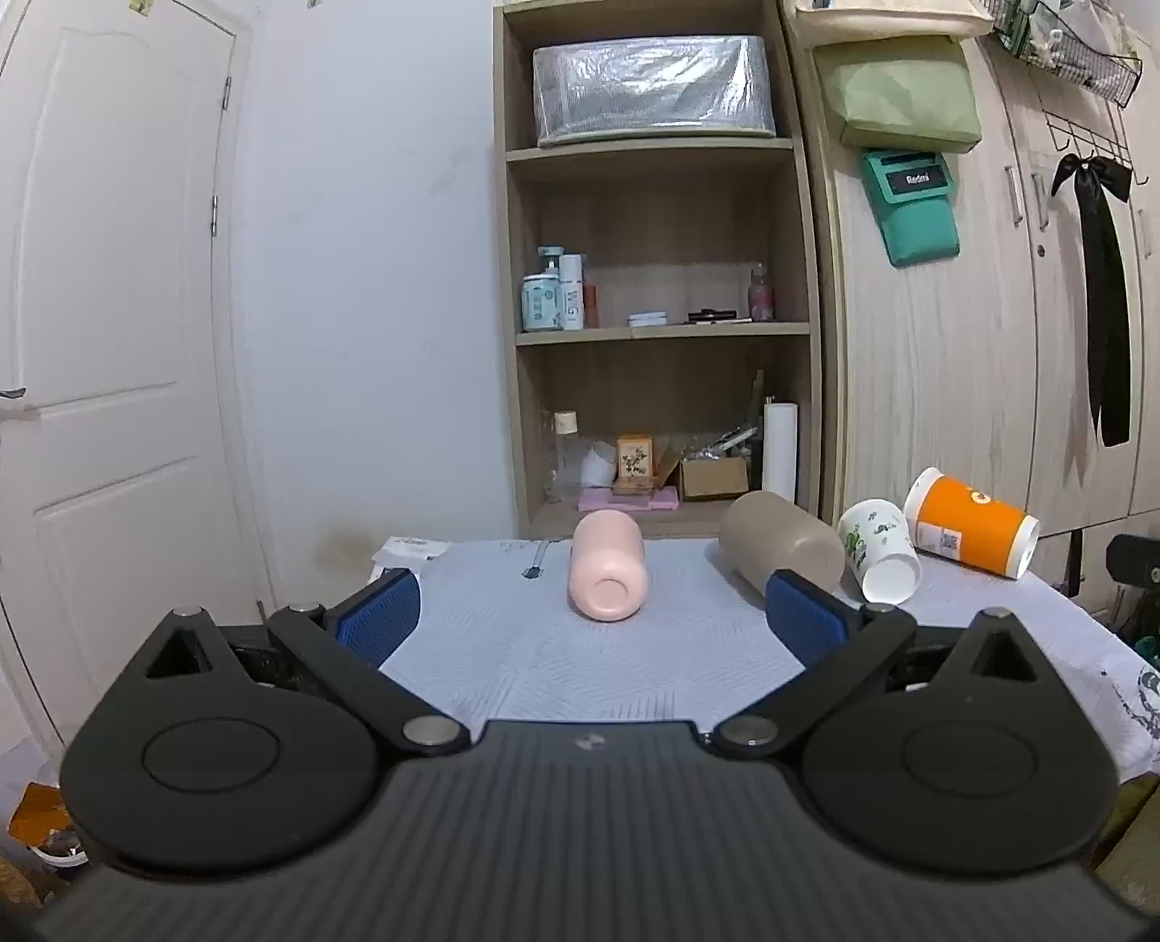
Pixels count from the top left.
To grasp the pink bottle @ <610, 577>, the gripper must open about 5.6 centimetres.
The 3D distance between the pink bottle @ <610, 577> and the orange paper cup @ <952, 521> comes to 32.8 centimetres.
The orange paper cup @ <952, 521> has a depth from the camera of 42.0 centimetres.
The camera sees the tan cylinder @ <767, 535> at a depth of 40.0 centimetres.
